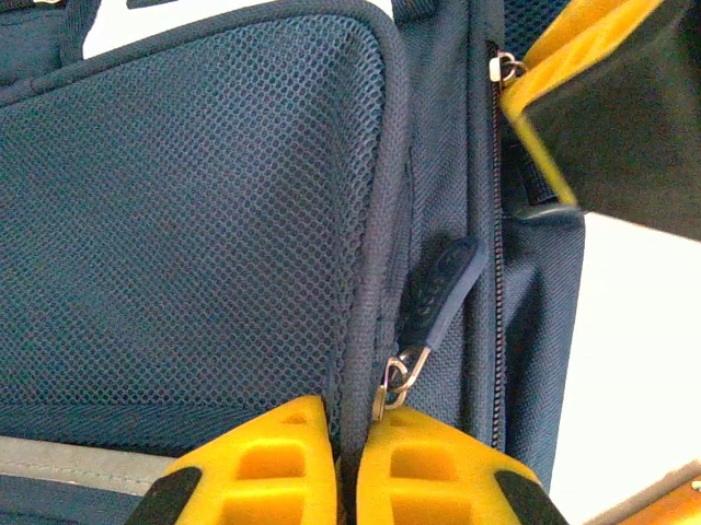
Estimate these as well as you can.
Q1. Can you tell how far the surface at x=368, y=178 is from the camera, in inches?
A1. 3.4

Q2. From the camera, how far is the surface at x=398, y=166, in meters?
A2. 0.083

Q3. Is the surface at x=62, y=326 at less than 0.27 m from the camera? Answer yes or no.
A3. yes

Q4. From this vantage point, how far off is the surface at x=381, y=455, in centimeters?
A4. 6.8

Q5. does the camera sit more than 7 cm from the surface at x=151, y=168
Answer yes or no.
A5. yes

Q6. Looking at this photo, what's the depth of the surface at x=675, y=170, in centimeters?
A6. 8.9

